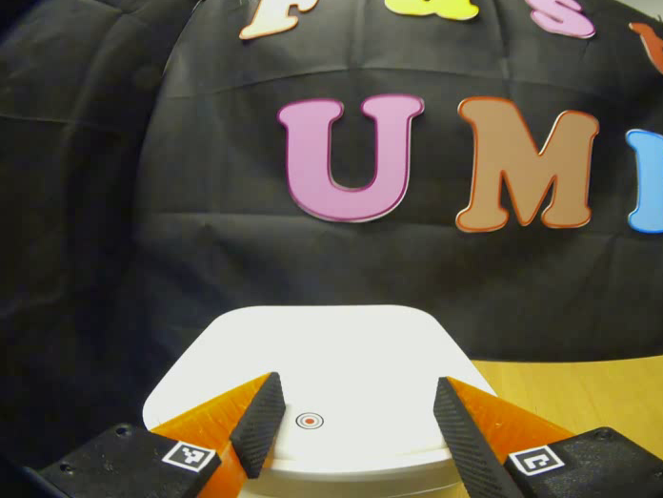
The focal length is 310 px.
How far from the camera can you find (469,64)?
47.8cm

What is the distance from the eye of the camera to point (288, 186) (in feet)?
2.168

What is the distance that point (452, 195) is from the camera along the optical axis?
1.840 ft

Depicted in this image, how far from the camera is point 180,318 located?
77.4 cm

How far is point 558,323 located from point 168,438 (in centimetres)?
78.7

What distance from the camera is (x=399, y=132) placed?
55.5 cm

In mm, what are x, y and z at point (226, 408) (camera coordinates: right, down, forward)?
(-48, 79, 110)

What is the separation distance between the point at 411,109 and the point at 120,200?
2.310ft

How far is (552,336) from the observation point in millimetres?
572

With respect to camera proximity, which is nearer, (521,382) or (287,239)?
(521,382)

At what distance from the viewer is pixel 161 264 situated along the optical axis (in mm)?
741

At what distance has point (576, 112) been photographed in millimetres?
419

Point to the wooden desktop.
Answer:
(612, 399)

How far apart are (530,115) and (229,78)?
28.16 inches

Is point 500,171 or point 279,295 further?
point 279,295

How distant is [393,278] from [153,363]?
0.731 metres

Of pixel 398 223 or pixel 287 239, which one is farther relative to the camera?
pixel 287 239

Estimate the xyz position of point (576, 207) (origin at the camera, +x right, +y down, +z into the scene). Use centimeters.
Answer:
(52.4, -10.4, 48.7)
